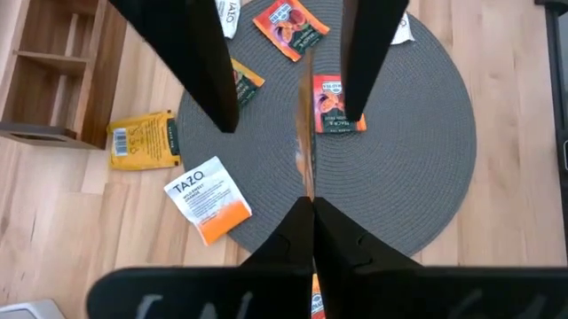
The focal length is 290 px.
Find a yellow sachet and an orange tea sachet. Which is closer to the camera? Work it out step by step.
Yellow sachet: at (145, 150), depth ~ 31.7 cm
Orange tea sachet: at (287, 22), depth ~ 36.3 cm
Compare the depths: 31.7 < 36.3
Closer to the camera: yellow sachet
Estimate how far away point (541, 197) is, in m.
0.37
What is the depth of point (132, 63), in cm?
33.9
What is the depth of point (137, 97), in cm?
33.3
